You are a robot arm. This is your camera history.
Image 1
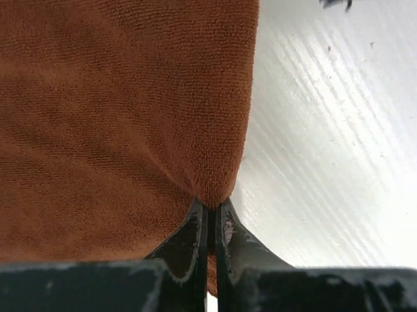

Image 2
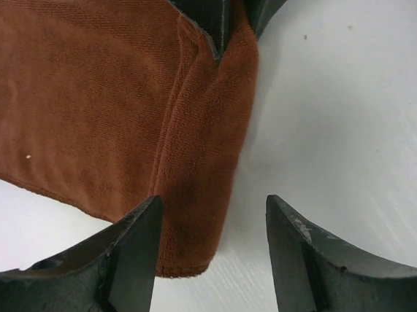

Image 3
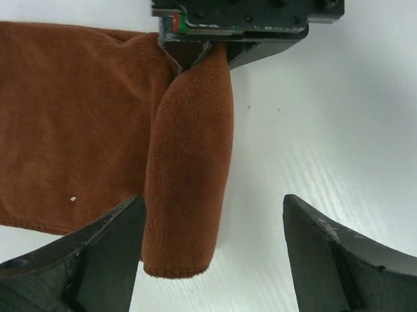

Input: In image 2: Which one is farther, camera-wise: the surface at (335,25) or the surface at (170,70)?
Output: the surface at (170,70)
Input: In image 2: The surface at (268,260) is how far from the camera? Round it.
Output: 0.17 metres
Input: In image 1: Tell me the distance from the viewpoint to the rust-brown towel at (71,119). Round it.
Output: 0.16 metres
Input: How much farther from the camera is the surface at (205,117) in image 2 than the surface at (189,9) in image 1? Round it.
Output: 0.03 metres
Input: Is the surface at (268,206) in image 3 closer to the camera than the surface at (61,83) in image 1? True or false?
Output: false
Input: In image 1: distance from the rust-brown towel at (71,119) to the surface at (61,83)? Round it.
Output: 0.02 metres
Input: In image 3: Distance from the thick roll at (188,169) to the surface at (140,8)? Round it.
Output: 0.14 metres
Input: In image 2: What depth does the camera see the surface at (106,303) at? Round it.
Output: 0.07 metres
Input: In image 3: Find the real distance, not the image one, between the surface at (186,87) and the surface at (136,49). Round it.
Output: 0.07 metres
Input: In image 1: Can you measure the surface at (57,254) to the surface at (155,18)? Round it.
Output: 0.14 metres
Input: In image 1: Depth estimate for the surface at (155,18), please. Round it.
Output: 0.14 metres
